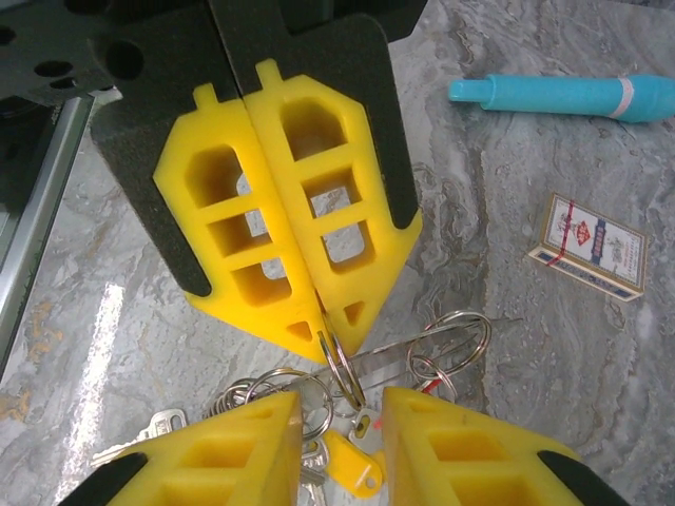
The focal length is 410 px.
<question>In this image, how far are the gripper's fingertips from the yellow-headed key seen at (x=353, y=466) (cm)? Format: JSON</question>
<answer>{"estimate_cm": 17.1}</answer>
